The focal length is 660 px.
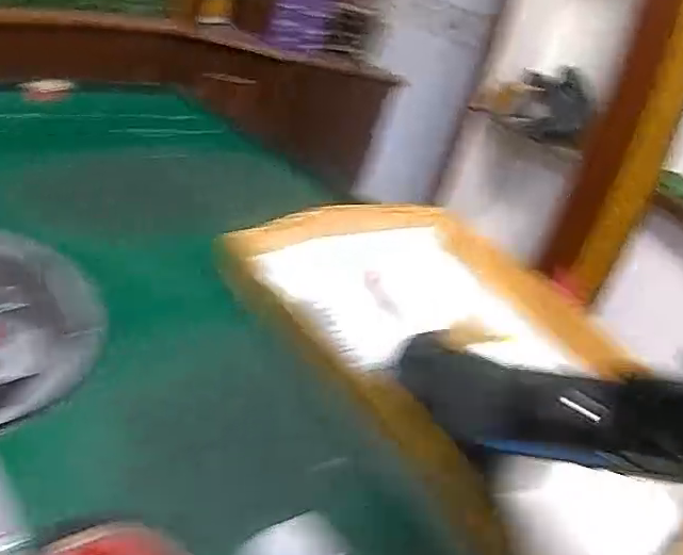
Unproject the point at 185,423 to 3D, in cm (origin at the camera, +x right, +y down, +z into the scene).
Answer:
(-6.8, 6.4, 27.6)

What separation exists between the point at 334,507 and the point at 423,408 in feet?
0.188

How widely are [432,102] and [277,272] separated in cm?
148.0

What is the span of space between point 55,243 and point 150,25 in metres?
1.181

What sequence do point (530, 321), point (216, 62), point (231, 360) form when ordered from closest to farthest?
point (231, 360) < point (530, 321) < point (216, 62)

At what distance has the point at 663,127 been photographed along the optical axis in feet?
4.032

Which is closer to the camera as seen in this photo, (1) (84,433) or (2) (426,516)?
(1) (84,433)

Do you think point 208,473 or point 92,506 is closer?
point 92,506

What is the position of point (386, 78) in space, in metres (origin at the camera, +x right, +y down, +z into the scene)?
(0.147, -0.544, 1.760)

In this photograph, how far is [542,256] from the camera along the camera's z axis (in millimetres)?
1410

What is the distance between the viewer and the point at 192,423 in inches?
10.95

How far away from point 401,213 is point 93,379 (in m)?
0.257

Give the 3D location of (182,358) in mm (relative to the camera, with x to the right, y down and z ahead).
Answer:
(-79, 40, 317)

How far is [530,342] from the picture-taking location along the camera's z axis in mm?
429

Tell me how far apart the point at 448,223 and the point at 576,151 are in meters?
0.993

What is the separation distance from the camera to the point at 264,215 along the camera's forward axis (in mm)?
518

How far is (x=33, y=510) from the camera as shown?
0.204 meters

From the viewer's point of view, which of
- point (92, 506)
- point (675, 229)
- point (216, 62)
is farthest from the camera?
point (216, 62)

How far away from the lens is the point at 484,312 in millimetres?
433

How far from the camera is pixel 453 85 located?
1.701 m

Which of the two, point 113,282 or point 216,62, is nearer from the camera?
point 113,282

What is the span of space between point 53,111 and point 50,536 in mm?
503

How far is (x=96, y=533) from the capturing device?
20.8 cm
